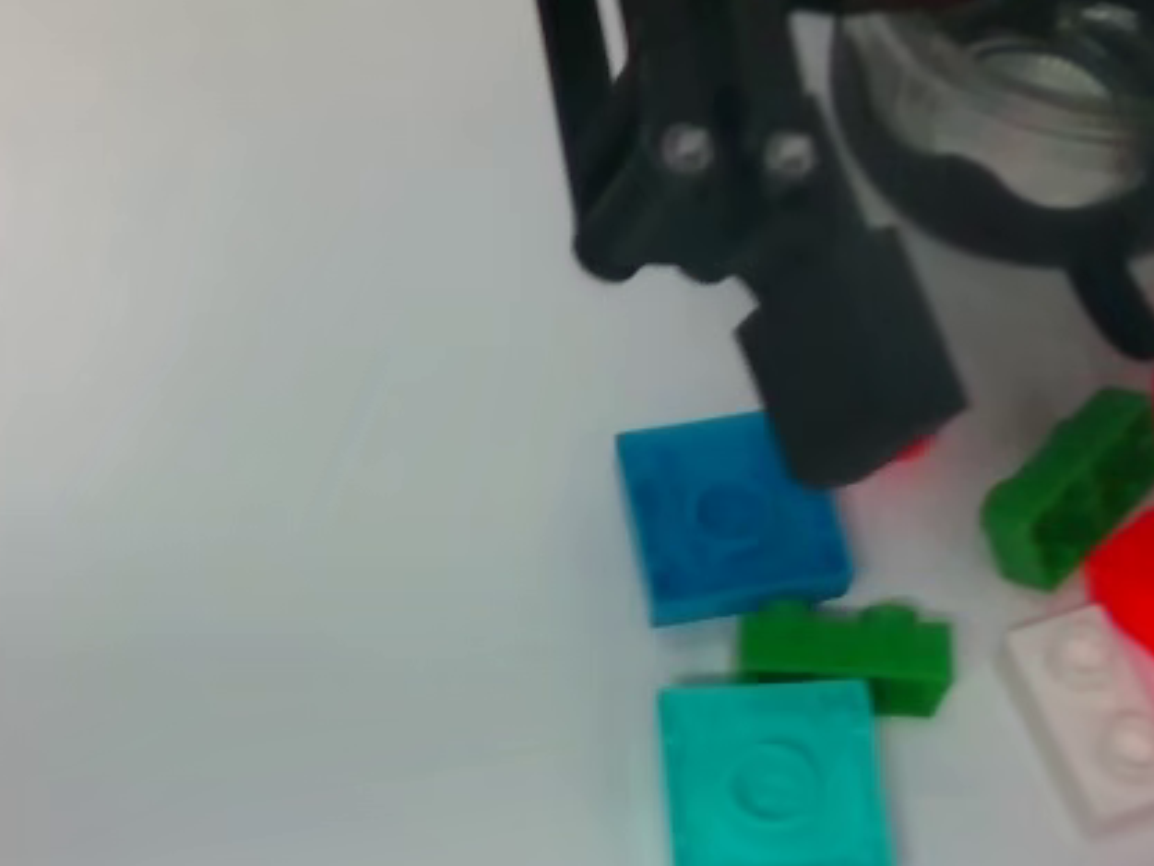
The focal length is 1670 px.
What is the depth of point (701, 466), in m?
0.27
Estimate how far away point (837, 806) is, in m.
0.25
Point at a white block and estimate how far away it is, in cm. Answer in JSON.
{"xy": [1097, 720], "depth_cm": 25.5}
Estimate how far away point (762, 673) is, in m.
0.26
